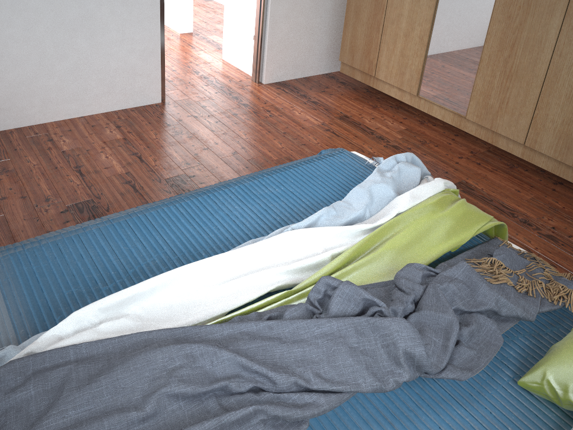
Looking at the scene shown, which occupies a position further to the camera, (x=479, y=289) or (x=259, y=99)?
(x=259, y=99)

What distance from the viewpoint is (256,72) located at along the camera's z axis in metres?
4.28

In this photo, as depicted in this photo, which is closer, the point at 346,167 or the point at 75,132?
the point at 346,167

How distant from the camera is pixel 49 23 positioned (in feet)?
10.0

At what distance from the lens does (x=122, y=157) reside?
3.11 meters

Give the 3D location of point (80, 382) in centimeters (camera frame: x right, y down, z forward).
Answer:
(-51, 40, 137)

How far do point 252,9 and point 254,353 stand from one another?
3.40 meters

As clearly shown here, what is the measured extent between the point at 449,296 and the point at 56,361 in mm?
1175

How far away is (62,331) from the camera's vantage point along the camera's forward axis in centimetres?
154

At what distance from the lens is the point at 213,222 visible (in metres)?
2.16

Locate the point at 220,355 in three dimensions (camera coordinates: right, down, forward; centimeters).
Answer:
(-17, 36, 143)

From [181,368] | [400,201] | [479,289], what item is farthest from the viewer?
[400,201]

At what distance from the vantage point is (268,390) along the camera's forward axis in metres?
1.41

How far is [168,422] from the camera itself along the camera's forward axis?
1.33 metres

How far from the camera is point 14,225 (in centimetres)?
251

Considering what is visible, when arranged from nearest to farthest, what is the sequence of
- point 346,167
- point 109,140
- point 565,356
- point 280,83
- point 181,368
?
point 181,368
point 565,356
point 346,167
point 109,140
point 280,83

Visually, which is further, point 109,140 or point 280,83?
point 280,83

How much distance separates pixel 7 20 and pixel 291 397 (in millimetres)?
2750

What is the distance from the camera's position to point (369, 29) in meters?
3.93

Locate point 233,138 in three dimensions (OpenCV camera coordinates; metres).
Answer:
(-0.36, -0.51, 3.43)

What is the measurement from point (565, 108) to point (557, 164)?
37 cm

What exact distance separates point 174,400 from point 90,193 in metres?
1.71

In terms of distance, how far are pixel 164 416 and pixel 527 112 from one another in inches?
108
